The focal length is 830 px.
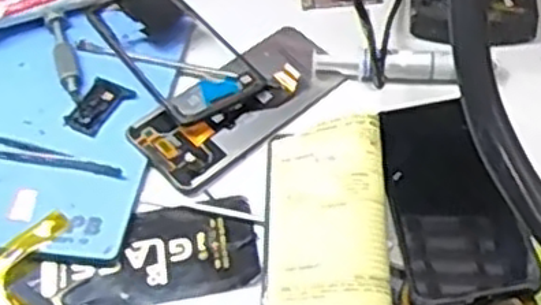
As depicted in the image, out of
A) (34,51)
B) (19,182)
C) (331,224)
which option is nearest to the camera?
(331,224)

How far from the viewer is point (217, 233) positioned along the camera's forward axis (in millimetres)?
556

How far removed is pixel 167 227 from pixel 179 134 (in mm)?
70

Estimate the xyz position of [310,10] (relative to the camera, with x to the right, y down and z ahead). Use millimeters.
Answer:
(33, -115, 668)

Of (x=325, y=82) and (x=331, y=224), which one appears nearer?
(x=331, y=224)

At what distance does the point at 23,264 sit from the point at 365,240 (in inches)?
8.67

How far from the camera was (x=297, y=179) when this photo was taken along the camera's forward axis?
54.5 centimetres

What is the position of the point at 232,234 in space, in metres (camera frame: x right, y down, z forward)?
(-0.024, 0.053, 0.553)

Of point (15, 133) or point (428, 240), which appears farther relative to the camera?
point (428, 240)

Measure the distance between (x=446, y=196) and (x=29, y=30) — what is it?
1.350 ft

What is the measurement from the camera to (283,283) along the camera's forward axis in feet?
1.653

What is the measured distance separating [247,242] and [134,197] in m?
0.086

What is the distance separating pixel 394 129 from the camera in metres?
0.764

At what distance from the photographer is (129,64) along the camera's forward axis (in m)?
0.639

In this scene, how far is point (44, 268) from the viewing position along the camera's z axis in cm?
55.4

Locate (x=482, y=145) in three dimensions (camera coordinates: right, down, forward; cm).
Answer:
(8.7, -0.3, 34.0)

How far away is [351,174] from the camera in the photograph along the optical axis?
21.20 inches

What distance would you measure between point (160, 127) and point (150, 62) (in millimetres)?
70

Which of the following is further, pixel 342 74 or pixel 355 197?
pixel 342 74

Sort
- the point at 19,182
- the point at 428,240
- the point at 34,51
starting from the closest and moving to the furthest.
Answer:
1. the point at 19,182
2. the point at 34,51
3. the point at 428,240

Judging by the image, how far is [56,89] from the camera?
624mm

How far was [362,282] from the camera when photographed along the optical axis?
0.501m

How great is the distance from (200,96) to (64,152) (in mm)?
103
